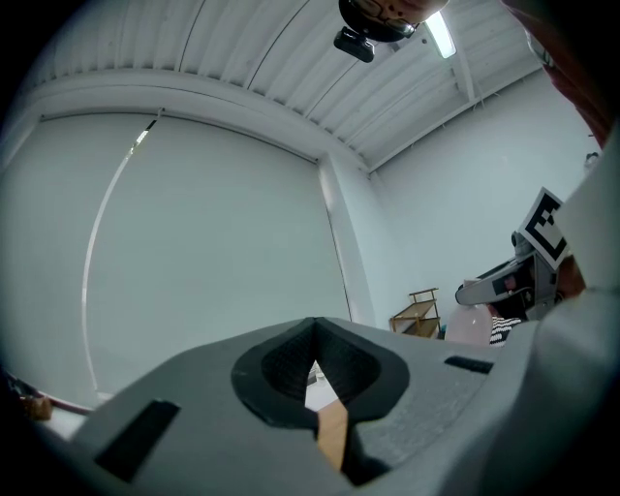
Prompt: Figure out whether pixel (315, 114) or pixel (279, 294) is nearer the camera.
Response: pixel (279, 294)

Prompt: camera to pixel (373, 177) longer than camera to pixel (221, 300)?
Response: Yes

Prompt: Check whether the distance from the camera to pixel (368, 304) exceeds 100 inches.
Response: No

Prompt: Tell me if pixel (223, 139) is farther away than pixel (401, 170).
Response: No

